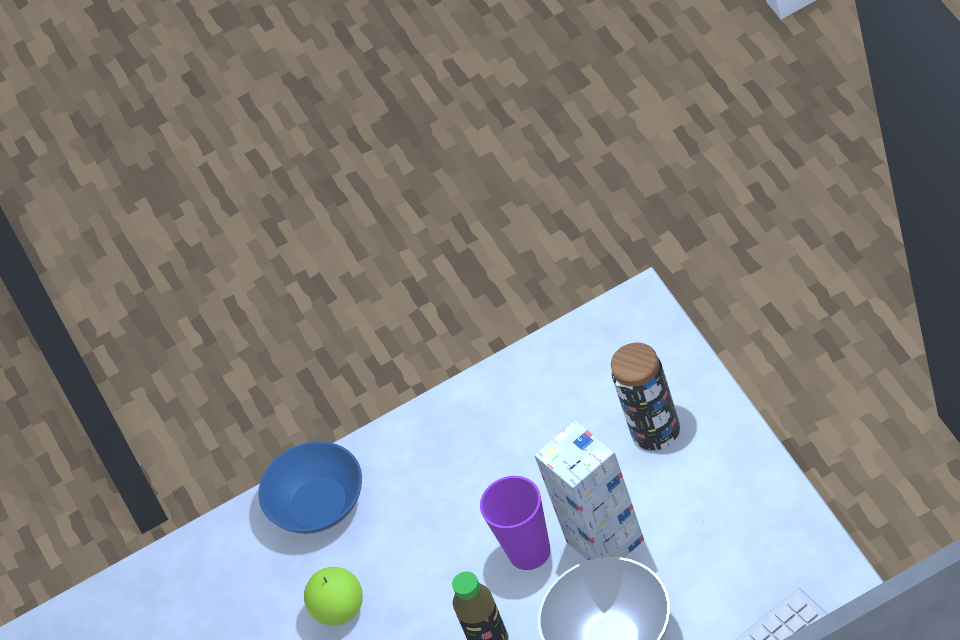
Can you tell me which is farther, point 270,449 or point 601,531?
point 270,449

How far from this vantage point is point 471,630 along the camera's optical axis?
391.6cm

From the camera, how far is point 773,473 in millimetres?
4025

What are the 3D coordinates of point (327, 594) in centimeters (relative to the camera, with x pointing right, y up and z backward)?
(-17.8, -32.1, -398.8)

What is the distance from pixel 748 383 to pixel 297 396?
26.68 inches

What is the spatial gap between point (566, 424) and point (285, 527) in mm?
363

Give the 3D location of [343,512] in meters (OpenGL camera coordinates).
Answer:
(-0.165, -0.233, -4.117)

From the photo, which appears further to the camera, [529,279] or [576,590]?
[529,279]

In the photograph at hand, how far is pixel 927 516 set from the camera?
4.70 m

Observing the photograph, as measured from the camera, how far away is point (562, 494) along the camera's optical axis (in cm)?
390.1

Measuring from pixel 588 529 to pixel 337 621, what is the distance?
1.065 feet

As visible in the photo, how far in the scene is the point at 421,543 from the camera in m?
4.08

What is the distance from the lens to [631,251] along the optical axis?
5084 mm

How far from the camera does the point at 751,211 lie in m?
5.08

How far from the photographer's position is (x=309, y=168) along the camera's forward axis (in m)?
5.32

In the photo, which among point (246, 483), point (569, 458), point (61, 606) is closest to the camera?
point (569, 458)

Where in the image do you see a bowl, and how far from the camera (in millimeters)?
(310, 487), 4157 millimeters

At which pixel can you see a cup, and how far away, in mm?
(517, 520), 4025 mm

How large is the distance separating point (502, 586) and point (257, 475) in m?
1.04
